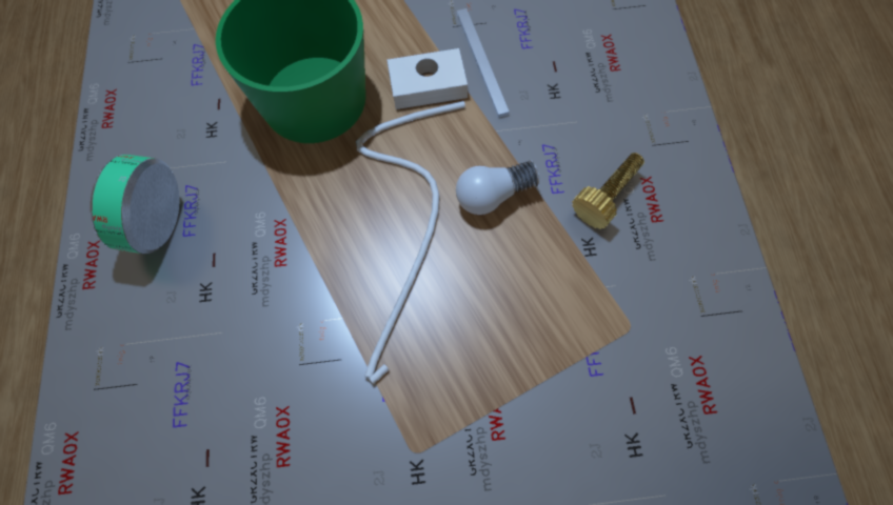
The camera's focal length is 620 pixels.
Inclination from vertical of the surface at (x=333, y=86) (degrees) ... 6
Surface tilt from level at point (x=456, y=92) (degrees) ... 89
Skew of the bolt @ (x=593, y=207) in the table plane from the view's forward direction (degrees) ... 45
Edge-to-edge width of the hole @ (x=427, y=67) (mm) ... 23
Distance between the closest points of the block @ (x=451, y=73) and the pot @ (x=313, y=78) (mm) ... 25
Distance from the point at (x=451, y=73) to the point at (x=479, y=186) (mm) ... 145
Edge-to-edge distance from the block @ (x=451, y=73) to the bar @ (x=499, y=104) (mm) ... 17
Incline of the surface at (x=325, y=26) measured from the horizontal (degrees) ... 83
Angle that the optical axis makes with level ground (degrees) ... 67
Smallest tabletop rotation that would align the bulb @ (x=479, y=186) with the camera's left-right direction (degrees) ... 19
